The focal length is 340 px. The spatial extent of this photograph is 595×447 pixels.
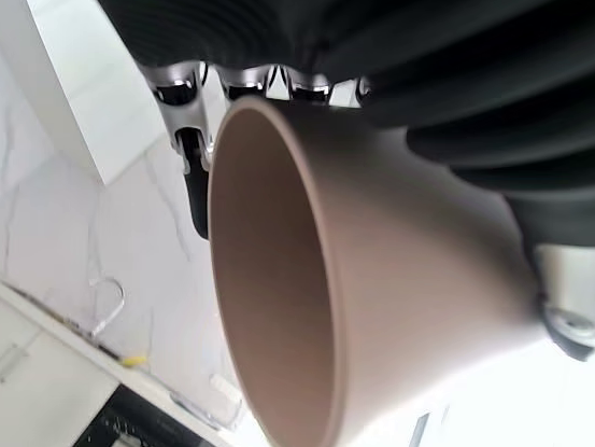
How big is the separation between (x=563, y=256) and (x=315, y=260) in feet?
0.30

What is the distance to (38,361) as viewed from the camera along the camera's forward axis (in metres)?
1.35

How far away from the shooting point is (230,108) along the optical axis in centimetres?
10.2

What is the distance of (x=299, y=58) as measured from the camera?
66 millimetres

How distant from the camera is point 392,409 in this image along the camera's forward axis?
6.7 cm

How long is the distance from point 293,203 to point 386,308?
80 millimetres

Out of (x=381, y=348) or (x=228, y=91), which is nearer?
(x=381, y=348)

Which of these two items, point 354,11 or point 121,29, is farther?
point 121,29

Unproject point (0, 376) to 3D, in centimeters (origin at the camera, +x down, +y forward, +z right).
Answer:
(59.8, 129.4, -115.9)

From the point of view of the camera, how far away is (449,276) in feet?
0.23

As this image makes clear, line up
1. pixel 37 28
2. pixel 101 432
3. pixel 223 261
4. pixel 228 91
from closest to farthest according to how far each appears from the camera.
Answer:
pixel 228 91, pixel 223 261, pixel 37 28, pixel 101 432

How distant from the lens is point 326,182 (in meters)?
0.07

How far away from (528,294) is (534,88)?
5.1 cm

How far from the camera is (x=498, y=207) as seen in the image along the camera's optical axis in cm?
8.1

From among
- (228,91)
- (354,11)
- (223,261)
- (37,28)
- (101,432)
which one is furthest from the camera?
(101,432)

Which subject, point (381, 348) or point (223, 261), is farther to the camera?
point (223, 261)

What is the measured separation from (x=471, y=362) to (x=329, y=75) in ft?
0.22

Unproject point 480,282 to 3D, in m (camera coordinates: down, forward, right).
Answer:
(0.013, 0.074, 0.040)

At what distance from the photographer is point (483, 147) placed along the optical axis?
55 mm

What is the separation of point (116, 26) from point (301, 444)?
112 mm

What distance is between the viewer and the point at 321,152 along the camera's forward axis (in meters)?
0.07

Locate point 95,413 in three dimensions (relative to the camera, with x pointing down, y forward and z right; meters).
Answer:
(0.767, 1.339, -0.819)

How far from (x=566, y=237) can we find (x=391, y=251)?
31mm
